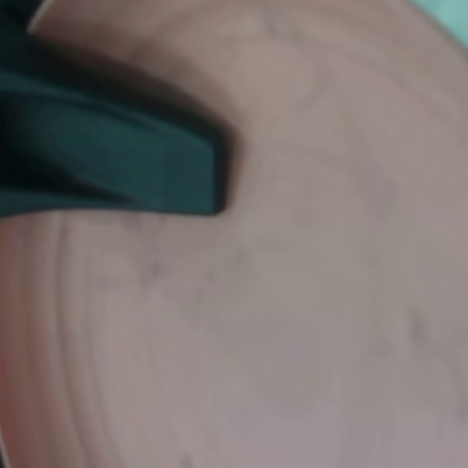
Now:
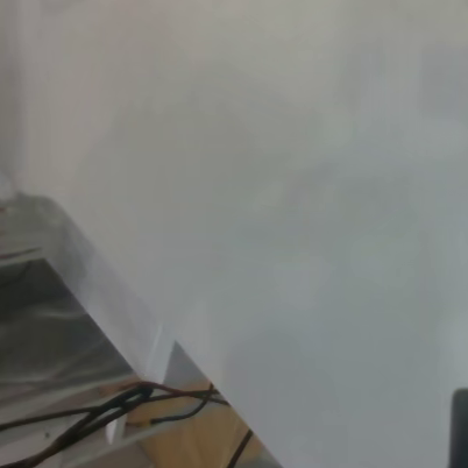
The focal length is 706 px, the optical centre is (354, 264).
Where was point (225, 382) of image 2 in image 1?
out of view
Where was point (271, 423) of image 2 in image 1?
out of view
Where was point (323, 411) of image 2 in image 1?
out of view
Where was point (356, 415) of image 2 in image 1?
out of view
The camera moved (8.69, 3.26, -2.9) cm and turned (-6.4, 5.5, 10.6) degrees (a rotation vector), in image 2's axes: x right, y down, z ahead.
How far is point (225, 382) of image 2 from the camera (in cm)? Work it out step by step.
Same point in image 1: out of view, so can't triangulate
Depth ≈ 37.2 cm
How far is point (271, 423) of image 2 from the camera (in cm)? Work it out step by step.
Same point in image 1: out of view, so can't triangulate
Depth ≈ 35.0 cm
